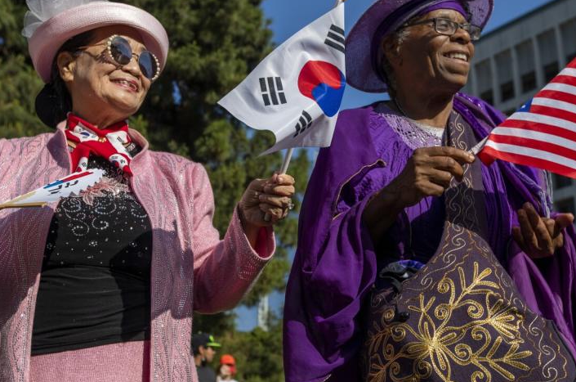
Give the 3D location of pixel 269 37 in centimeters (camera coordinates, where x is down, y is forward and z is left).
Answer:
(-375, 2147, 46)

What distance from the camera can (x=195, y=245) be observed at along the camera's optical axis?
10.2 feet

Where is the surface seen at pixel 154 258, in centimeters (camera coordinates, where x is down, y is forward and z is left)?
(22, 288, 44)

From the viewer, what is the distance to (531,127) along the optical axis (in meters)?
2.90

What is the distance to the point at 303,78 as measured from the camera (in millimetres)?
3026

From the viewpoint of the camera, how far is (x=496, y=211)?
3025 mm

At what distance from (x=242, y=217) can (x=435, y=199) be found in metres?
0.66

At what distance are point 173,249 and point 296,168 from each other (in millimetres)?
17854

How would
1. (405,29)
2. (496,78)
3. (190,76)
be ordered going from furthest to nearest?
(496,78)
(190,76)
(405,29)

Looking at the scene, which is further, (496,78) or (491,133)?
(496,78)

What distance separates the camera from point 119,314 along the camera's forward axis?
2791 millimetres

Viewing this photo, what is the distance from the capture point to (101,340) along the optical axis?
108 inches

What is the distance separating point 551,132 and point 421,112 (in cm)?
54

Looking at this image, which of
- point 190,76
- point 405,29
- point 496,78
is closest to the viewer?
point 405,29

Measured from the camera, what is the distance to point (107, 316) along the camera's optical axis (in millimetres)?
2772

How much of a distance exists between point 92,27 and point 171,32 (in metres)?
17.1

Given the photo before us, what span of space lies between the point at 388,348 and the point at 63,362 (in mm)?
991

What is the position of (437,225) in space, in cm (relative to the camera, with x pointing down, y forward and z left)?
(12, 296, -50)

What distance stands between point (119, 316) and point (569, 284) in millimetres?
1473

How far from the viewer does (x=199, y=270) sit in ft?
10.2

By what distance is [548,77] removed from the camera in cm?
6534

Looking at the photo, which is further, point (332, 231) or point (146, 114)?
point (146, 114)
